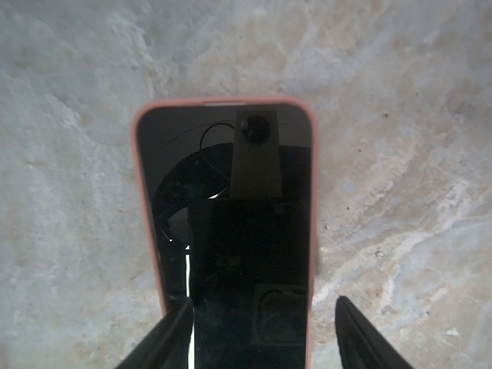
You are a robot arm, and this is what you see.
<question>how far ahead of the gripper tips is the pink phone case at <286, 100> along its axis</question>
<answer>around 1.4 inches</answer>
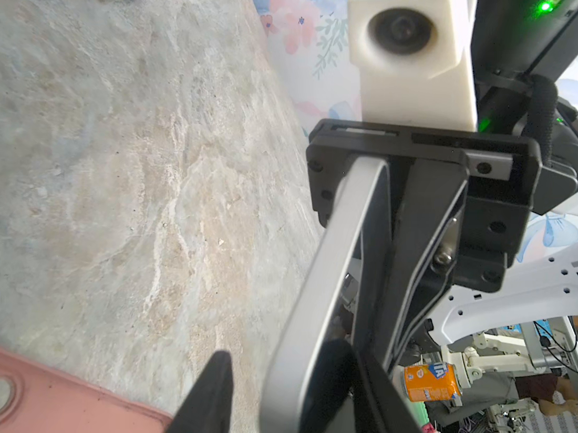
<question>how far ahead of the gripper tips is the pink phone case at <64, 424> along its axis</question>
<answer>around 2.0 inches</answer>
